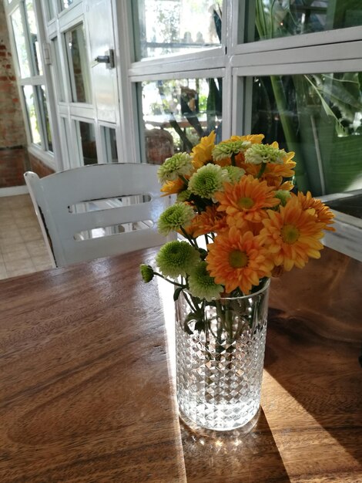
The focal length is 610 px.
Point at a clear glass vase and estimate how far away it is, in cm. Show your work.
Location: (220, 358)
Opposite edges: (212, 429), (226, 299)
Apparent size = sqrt((226 - 212)^2 + (429 - 299)^2) = 131 px
Real size: about 14.2 cm
Depth = focal length * real size / apparent size = 610 * 14.2 / 131 = 66.1 cm
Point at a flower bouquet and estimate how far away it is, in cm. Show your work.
Location: (229, 266)
Opposite edges: (210, 426), (245, 136)
Apparent size = sqrt((245 - 210)^2 + (426 - 136)^2) = 292 px
Real size: about 28.8 cm
Depth = focal length * real size / apparent size = 610 * 28.8 / 292 = 60.2 cm
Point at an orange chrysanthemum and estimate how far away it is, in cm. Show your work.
Location: (292, 235)
Opposite edges: (286, 203), (299, 268)
Apparent size = sqrt((299 - 286)^2 + (268 - 203)^2) = 66 px
Real size: about 6.1 cm
Depth = focal length * real size / apparent size = 610 * 6.1 / 66 = 56.4 cm
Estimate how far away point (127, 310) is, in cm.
90.0
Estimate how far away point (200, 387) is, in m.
0.674
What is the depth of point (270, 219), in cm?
56.4
